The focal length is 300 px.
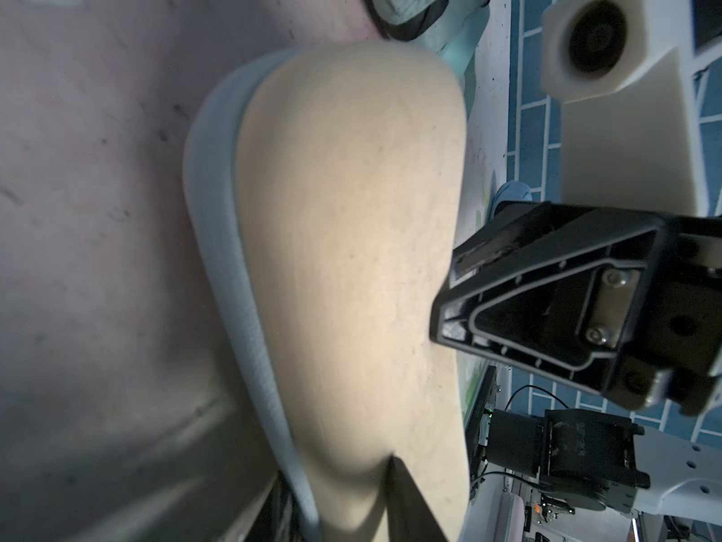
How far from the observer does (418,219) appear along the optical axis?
0.237 feet

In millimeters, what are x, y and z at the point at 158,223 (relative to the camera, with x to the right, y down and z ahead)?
(-44, -10, 64)

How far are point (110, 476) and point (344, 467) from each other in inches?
2.01

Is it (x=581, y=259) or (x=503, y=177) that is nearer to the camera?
(x=581, y=259)

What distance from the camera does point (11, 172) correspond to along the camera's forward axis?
0.05 m

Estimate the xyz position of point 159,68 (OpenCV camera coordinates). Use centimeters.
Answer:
(-4.3, -4.0, 6.5)

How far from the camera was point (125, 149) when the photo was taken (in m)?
0.06

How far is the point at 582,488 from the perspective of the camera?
12.15 inches

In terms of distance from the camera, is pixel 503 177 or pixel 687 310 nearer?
pixel 687 310

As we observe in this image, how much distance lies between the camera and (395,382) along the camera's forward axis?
8.1cm

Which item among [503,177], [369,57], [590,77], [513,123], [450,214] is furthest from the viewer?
[513,123]

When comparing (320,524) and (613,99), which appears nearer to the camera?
(320,524)

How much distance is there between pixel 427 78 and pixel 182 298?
0.07 meters

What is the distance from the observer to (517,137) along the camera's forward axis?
538 mm

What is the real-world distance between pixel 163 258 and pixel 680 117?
15.5 centimetres

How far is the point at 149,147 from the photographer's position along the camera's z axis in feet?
0.21

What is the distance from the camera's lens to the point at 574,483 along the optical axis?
313 mm

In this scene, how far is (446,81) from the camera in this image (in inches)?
2.90

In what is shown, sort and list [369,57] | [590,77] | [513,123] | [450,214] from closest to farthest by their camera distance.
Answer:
[369,57] → [450,214] → [590,77] → [513,123]

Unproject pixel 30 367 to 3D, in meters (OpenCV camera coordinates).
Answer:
(-0.058, 0.016, 0.048)

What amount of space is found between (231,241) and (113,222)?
0.083 ft

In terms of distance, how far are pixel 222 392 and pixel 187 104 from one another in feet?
0.22

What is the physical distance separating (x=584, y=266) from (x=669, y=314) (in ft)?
0.10
